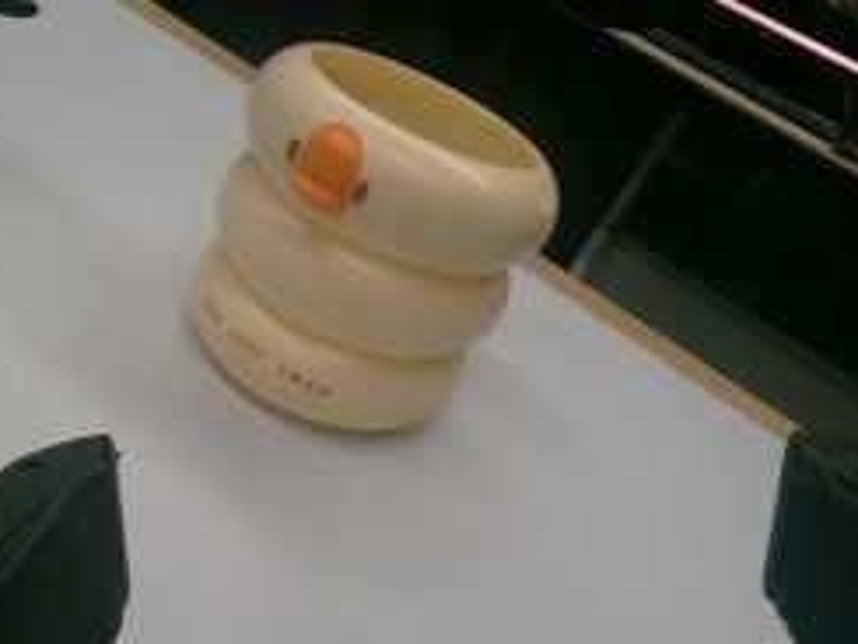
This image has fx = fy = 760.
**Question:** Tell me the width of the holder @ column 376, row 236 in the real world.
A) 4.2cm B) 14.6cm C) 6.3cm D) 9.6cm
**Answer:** D) 9.6cm

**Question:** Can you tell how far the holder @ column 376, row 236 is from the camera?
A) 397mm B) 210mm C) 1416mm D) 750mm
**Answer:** B) 210mm

